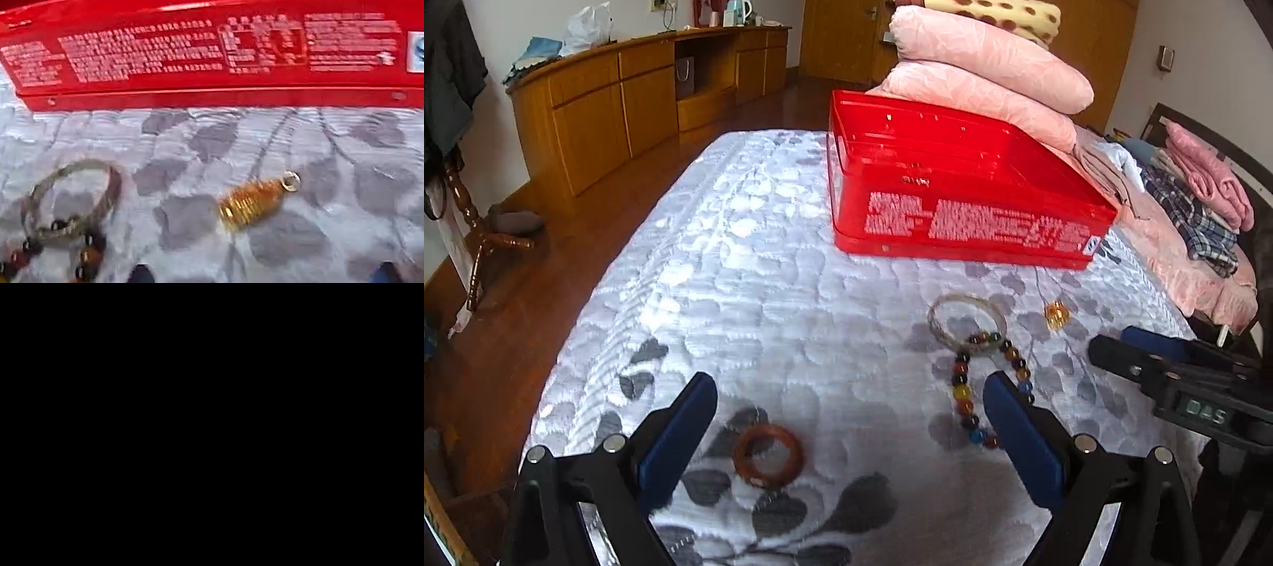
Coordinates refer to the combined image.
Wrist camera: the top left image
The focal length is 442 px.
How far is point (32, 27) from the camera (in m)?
0.184
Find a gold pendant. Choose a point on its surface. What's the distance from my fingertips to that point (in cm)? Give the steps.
Where the fingertips would meet: at (267, 278), depth ≈ 12.9 cm
Gold pendant: at (253, 207), depth ≈ 16.2 cm
Ahead = object depth - fingertip depth = 16.2 - 12.9 = 3.3 cm
Right of the fingertips ≈ -0.5 cm
Down from the fingertips ≈ -1.8 cm
Total distance = √(ahead² + right² + down²) = √(3.3² + (-0.5)² + (-1.8)²) = 3.8 cm
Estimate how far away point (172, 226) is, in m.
0.166
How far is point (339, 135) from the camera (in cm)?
18.2
